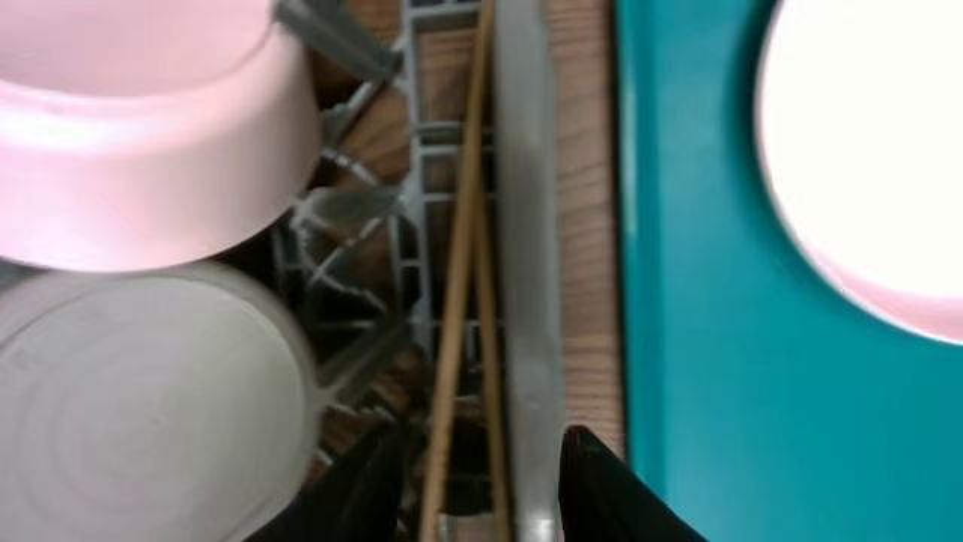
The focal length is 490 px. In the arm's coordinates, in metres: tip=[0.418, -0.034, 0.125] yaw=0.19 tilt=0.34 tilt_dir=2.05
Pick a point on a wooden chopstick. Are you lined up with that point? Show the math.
Wooden chopstick: at (470, 175)
Spot straight below the gripper: (509, 310)
Offset right in the picture ≈ -0.016 m
Offset up in the picture ≈ 0.058 m
Picture right, in the arm's axes = (cos(yaw), sin(yaw)) = (cos(0.19), sin(0.19)) = (0.982, 0.189)
Picture up, in the arm's axes = (-sin(yaw), cos(yaw)) = (-0.189, 0.982)
Move = offset right × picture right + offset up × picture up = -0.016 × (0.982, 0.189) + 0.058 × (-0.189, 0.982) = (-0.027, 0.054) m
Target = tip + move = (0.418, -0.034) + (-0.027, 0.054) = (0.391, 0.020) m
Distance to move = √((-0.027)² + 0.054²) = 0.060 m
Lined up (within 0.02 m)? 0.060 ≥ 0.02, so no
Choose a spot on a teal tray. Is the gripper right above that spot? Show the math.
Teal tray: at (798, 401)
Spot straight below the gripper: (509, 310)
Offset right in the picture ≈ 0.127 m
Offset up in the picture ≈ -0.038 m
Picture right, in the arm's axes = (cos(yaw), sin(yaw)) = (cos(0.19), sin(0.19)) = (0.982, 0.189)
Picture up, in the arm's axes = (-sin(yaw), cos(yaw)) = (-0.189, 0.982)
Move = offset right × picture right + offset up × picture up = 0.127 × (0.982, 0.189) + (-0.038) × (-0.189, 0.982) = (0.132, -0.013) m
Target = tip + move = (0.418, -0.034) + (0.132, -0.013) = (0.550, -0.047) m
Distance to move = √(0.132² + (-0.013)²) = 0.133 m
Lined up (within 0.02 m)? 0.133 ≥ 0.02, so no
